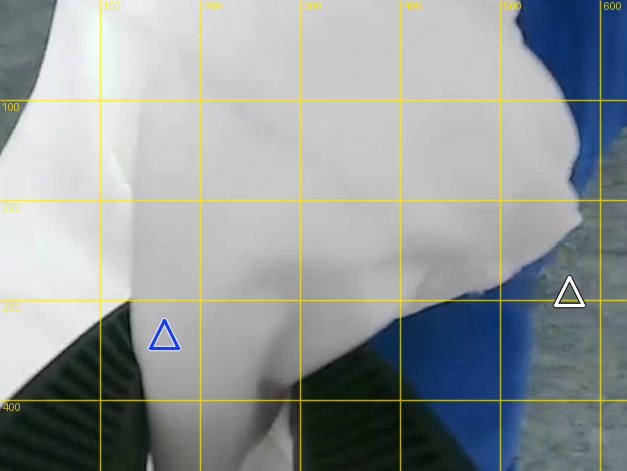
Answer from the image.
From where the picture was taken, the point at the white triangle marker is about 0.22 m away.
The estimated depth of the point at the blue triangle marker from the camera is 0.11 m.
